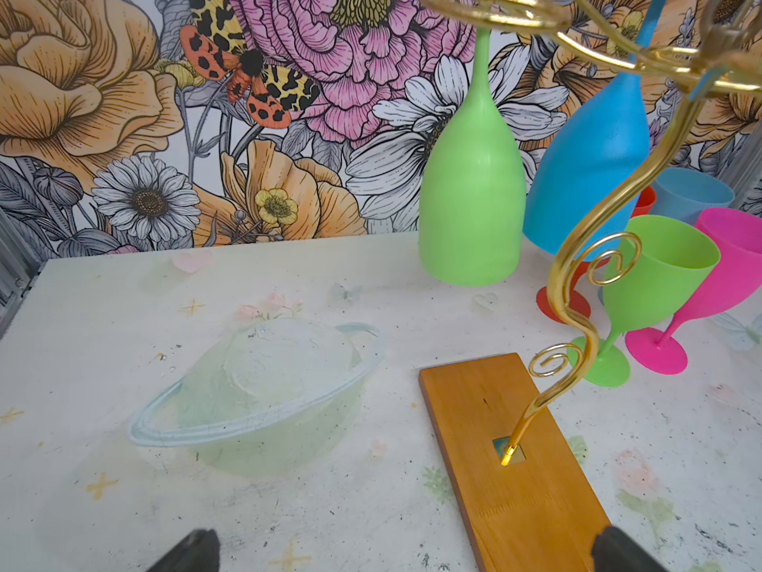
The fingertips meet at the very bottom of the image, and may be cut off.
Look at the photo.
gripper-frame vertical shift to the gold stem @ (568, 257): 2.7 centimeters up
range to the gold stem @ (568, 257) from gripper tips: 17.3 centimeters
